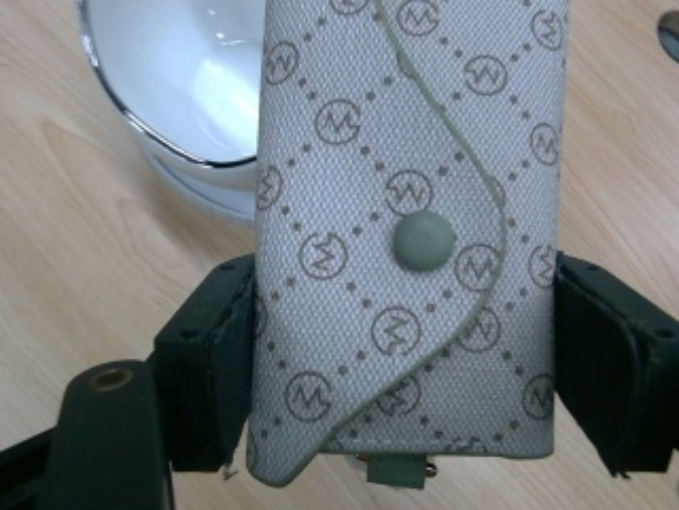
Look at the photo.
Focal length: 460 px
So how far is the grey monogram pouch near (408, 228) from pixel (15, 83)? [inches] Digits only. 10.2
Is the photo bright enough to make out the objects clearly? Yes, it's bright enough
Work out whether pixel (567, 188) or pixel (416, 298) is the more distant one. pixel (567, 188)
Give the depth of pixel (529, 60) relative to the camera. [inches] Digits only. 3.2
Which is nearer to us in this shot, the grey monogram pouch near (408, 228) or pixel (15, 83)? grey monogram pouch near (408, 228)
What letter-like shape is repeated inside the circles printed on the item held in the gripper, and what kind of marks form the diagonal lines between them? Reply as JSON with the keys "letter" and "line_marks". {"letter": "M", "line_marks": "dots"}
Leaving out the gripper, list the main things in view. A pouch, a white bowl or cup, and a wooden surface
